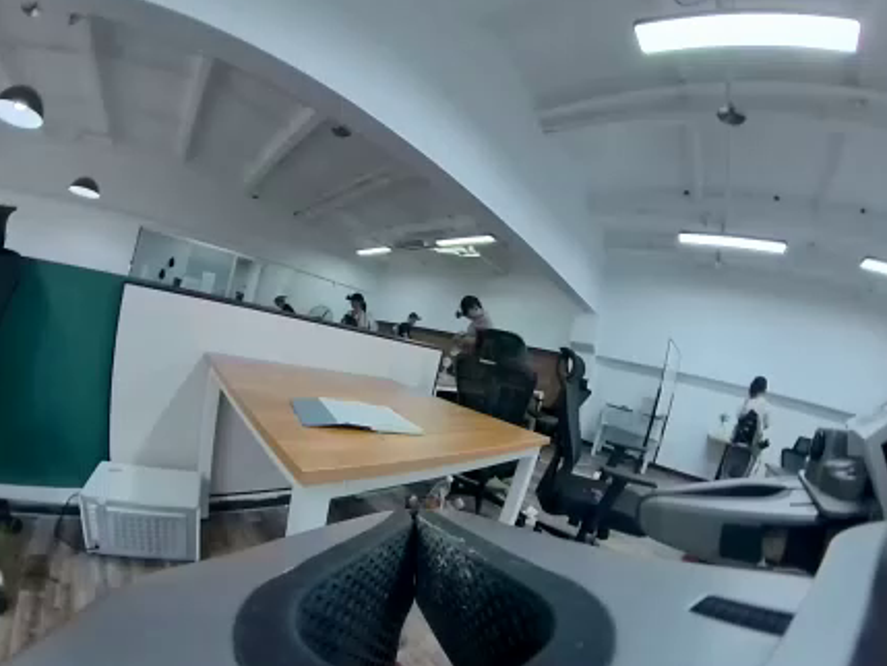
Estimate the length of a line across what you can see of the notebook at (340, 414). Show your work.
Real size ~ 30.9 cm
Endpoints: (294, 410), (407, 420)
Size in pixels = sqrt((407 - 294)**2 + (420 - 410)**2) = 113 px
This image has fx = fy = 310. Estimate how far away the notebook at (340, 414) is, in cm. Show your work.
Depth = focal length * real size / size in pixels = 310 * 30.9 / 113 = 84.8 cm
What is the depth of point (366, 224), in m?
6.537
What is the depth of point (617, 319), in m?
4.398
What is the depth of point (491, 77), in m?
2.061
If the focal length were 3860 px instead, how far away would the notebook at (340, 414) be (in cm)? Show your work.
Depth = focal length * real size / size in pixels = 3860 * 30.9 / 113 = 1055.5 cm
